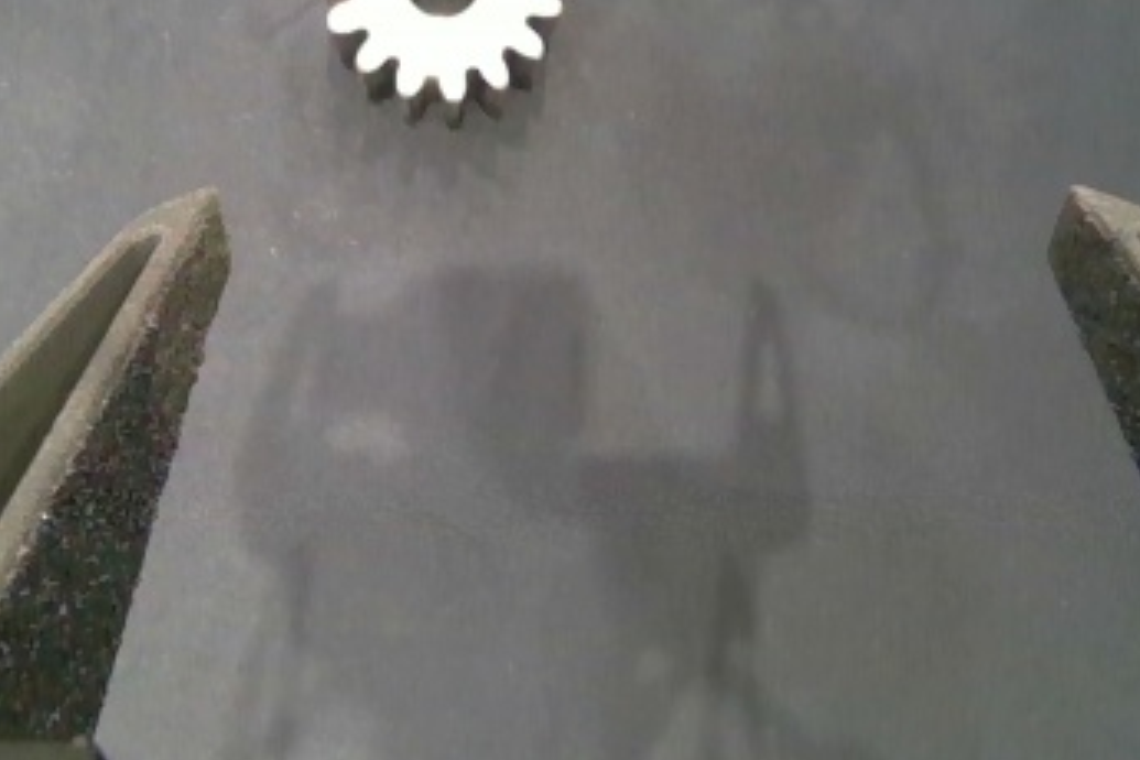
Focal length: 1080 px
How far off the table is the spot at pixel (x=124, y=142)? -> 0.000 m
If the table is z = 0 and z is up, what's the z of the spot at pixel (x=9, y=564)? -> 0.172 m
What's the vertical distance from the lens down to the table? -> 0.251 m
